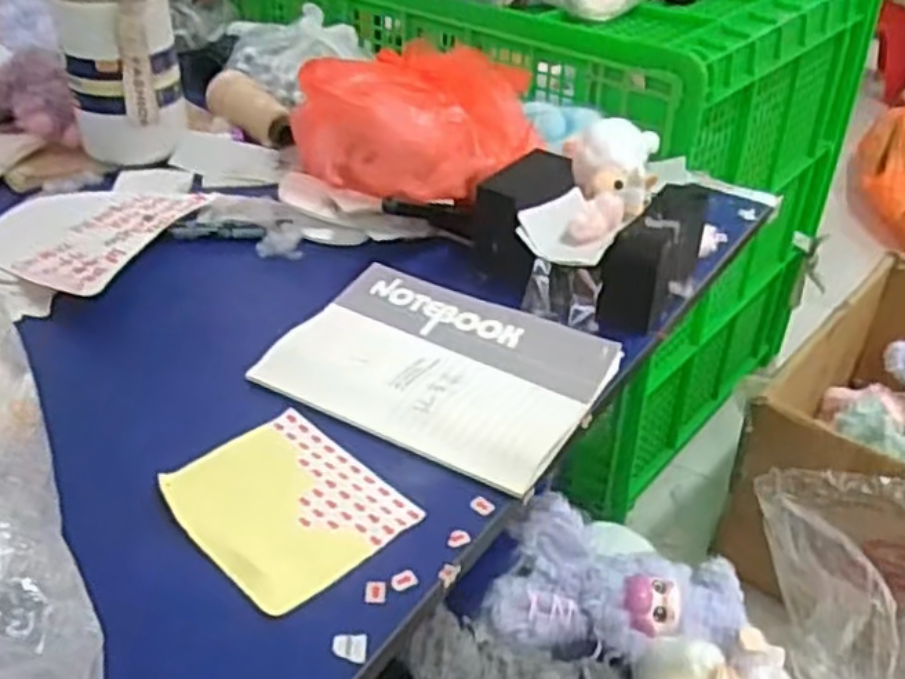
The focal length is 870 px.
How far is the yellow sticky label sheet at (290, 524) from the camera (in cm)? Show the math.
Opposite edges: (209, 559), (354, 457)
Actual size ≈ 9.8 cm
Size in the image = sqrt((354 - 209)^2 + (559 - 457)^2) = 177 px
Depth = focal length * actual size / size in the image = 870 * 9.8 / 177 = 48.2 cm
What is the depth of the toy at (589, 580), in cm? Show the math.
Opposite edges: (514, 531), (747, 622)
Actual size ≈ 21.4 cm
Size in the image = sqrt((747 - 514)^2 + (622 - 531)^2) = 250 px
Depth = focal length * actual size / size in the image = 870 * 21.4 / 250 = 74.5 cm
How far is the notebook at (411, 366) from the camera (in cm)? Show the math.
Opposite edges: (247, 378), (622, 352)
Actual size ≈ 24.5 cm
Size in the image = sqrt((622 - 247)^2 + (378 - 352)^2) = 376 px
Depth = focal length * actual size / size in the image = 870 * 24.5 / 376 = 56.7 cm
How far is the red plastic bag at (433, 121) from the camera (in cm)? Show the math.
Opposite edges: (291, 129), (535, 129)
Actual size ≈ 20.7 cm
Size in the image = 535 - 291 = 244 px
Depth = focal length * actual size / size in the image = 870 * 20.7 / 244 = 73.8 cm
